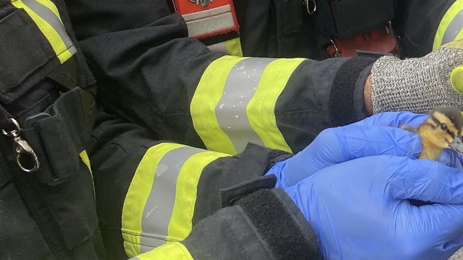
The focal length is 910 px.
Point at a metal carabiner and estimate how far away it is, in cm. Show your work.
Position in the image: (22, 148)
Opposite edges: (10, 118), (33, 171)
Apparent size = √((33 - 10)² + (171 - 118)²) = 58 px
Physical size ≈ 4.8 cm
Depth = focal length · physical size / apparent size = 910 · 4.8 / 58 = 75.3 cm
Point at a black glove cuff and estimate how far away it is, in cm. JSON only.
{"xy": [288, 245], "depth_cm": 69.7}
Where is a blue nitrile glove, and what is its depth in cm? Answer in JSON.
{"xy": [389, 217], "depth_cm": 71.0}
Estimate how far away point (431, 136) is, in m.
0.738
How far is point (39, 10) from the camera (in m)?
0.794
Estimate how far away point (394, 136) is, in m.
0.751
